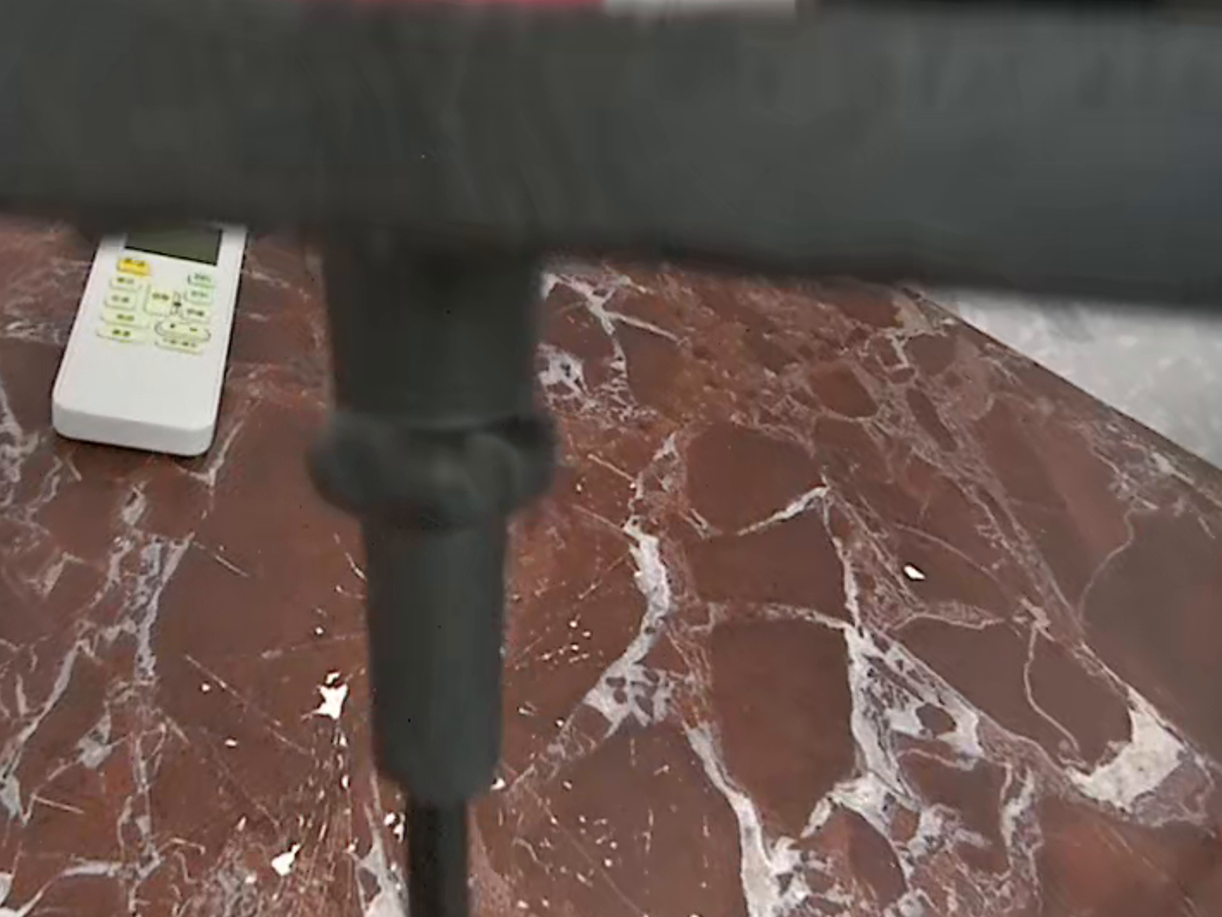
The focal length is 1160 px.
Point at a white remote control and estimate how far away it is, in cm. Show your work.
Pixel: (137, 388)
Endpoints: (75, 320), (226, 344)
Size in the image = √((226 − 75)² + (344 − 320)²) = 153 px
Actual size ≈ 5.4 cm
Depth = focal length × actual size ÷ size in the image = 1160 × 5.4 ÷ 153 = 40.9 cm
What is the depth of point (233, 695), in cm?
34.4
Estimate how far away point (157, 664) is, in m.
0.346
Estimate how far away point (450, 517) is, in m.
0.068
